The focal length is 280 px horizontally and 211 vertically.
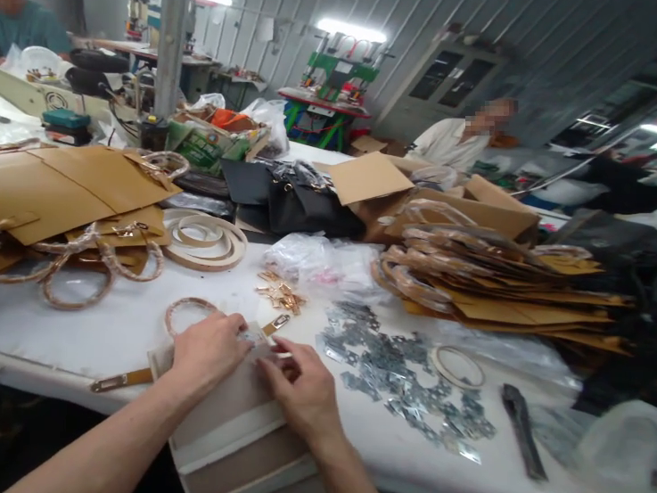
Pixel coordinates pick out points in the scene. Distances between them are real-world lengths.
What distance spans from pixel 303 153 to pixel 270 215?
0.980 metres

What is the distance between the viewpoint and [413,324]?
677 mm

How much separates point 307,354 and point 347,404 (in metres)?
0.142

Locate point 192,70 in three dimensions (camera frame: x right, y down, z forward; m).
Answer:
(-1.772, -3.215, 3.344)

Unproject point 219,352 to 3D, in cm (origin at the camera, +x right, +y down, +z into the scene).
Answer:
(-12.5, 16.6, 31.3)

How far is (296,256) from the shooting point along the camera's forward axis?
0.602 m

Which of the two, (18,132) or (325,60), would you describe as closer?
(18,132)

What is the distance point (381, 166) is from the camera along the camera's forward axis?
799 millimetres

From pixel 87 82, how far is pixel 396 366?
124.7cm

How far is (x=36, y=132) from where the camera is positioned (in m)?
0.626

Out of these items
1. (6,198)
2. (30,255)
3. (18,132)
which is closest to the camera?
(6,198)

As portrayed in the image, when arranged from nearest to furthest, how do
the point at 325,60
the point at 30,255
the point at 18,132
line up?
the point at 30,255
the point at 18,132
the point at 325,60

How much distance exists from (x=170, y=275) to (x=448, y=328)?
22.12 inches

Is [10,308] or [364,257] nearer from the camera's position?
[10,308]

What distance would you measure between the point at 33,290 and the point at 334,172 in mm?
807

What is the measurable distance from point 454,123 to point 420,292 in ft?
7.702

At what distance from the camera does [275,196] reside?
2.272ft

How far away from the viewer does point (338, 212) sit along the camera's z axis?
0.753 meters

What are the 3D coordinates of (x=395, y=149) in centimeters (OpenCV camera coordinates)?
(70.9, -148.9, 358.6)

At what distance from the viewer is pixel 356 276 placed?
62.1 cm

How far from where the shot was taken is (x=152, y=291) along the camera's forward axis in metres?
0.428

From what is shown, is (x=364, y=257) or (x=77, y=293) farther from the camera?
(x=364, y=257)

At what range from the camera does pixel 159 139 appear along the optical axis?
0.658m
